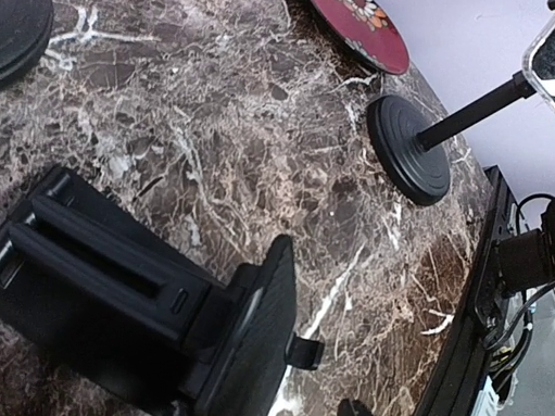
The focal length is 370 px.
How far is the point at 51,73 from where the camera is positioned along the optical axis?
164 millimetres

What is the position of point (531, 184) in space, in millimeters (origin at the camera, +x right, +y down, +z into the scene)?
(410, -42, 506)

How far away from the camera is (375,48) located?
1.236 ft

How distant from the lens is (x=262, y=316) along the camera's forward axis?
10.6 centimetres

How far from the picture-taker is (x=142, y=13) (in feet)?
0.703

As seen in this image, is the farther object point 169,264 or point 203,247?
point 203,247

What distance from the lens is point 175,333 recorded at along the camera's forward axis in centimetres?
10.5

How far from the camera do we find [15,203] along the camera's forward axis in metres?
0.134

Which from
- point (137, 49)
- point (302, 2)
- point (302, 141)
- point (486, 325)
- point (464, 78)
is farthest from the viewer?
point (464, 78)

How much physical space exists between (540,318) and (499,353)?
192 mm

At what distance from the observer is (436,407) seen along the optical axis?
9.61 inches

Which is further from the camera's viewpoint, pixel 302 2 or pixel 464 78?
pixel 464 78

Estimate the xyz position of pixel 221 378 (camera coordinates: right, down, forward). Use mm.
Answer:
(-14, 44, 88)

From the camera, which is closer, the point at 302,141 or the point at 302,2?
the point at 302,141

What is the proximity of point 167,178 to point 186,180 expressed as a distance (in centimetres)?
1.1

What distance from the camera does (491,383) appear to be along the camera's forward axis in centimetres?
31.0

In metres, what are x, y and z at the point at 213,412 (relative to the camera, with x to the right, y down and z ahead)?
(-0.016, 0.053, 0.086)

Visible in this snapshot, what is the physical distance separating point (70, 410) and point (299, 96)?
24.8 centimetres

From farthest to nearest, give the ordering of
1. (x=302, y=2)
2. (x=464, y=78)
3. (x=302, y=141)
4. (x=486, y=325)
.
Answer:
1. (x=464, y=78)
2. (x=302, y=2)
3. (x=486, y=325)
4. (x=302, y=141)

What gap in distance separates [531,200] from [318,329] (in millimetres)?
507

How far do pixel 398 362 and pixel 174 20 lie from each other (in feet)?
0.929

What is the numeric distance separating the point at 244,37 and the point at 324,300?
7.76 inches

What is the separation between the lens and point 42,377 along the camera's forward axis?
11.7cm
